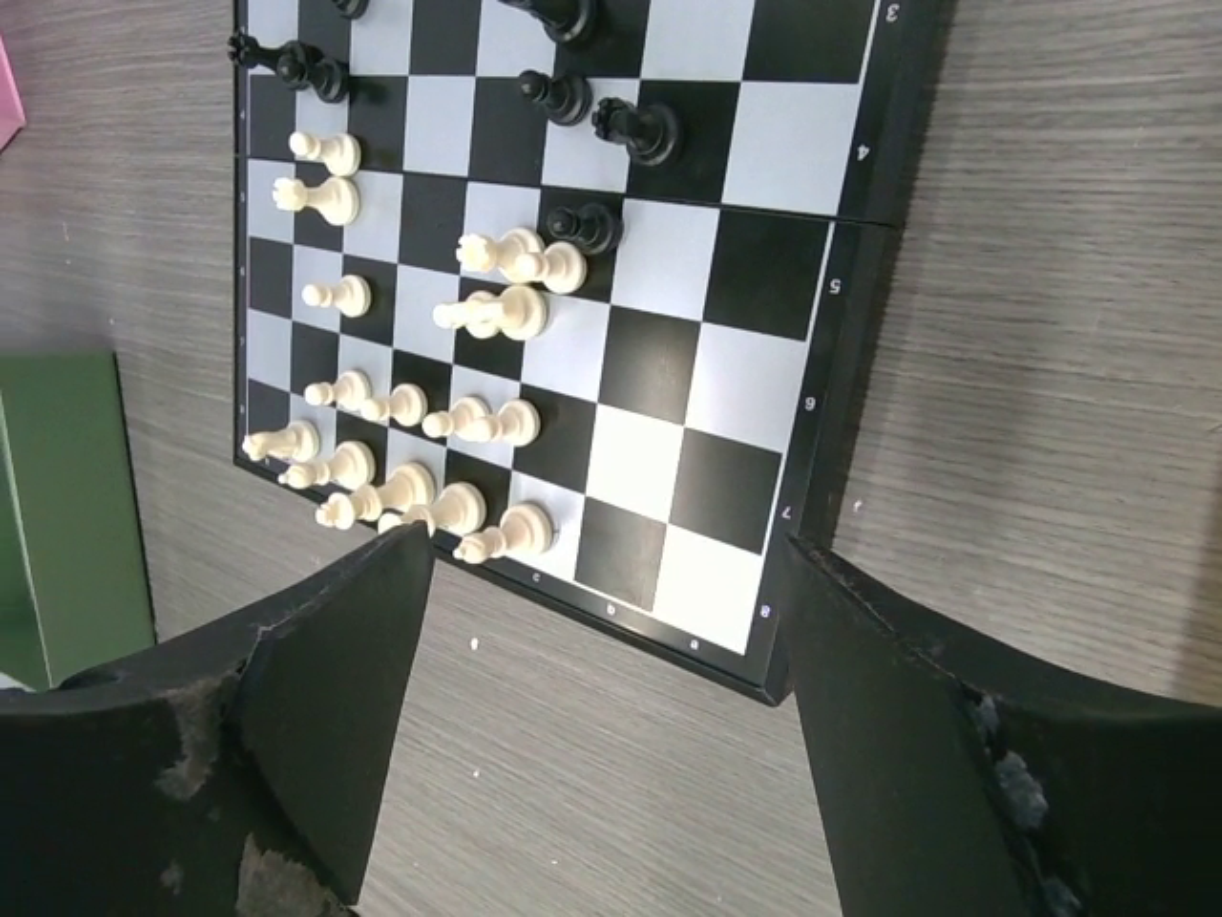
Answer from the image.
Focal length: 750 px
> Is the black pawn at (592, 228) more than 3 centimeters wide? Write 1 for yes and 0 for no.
0
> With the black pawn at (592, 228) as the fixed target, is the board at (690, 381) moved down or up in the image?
up
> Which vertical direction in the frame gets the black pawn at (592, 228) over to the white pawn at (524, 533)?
down
